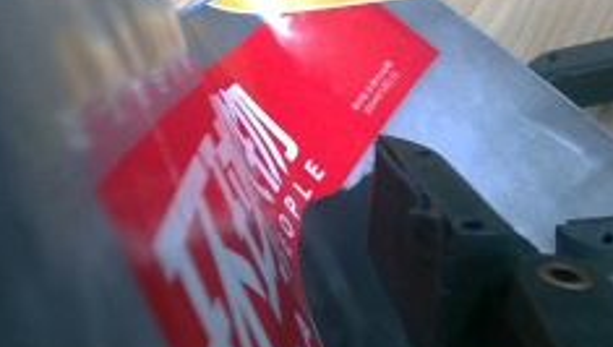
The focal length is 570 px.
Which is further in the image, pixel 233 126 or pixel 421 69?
pixel 421 69

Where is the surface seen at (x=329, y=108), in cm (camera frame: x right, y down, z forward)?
(0.6, -1.9, 16.5)

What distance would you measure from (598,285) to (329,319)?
0.204ft

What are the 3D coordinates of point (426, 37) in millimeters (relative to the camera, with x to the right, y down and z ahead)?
(36, -42, 177)

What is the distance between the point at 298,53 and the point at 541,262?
0.353ft

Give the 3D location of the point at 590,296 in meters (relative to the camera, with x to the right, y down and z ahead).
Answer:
(0.032, 0.014, 0.070)

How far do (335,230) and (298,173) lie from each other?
0.018m

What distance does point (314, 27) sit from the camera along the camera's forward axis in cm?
17.1

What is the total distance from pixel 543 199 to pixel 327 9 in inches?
3.34

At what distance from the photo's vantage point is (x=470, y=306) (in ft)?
0.265

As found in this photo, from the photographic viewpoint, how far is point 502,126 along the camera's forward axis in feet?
0.587

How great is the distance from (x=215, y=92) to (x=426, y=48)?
0.070 m

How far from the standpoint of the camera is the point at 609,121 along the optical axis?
8.72 inches

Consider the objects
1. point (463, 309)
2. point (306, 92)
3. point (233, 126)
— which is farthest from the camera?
point (306, 92)

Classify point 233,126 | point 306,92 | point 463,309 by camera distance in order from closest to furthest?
point 463,309, point 233,126, point 306,92

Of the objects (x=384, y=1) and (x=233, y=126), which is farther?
(x=384, y=1)

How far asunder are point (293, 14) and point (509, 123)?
7.3cm

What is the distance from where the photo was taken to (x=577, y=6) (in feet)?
0.793

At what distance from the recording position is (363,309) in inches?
5.14

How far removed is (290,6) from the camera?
0.170 metres

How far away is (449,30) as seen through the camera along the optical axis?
0.177 metres

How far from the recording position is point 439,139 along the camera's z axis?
6.93 inches
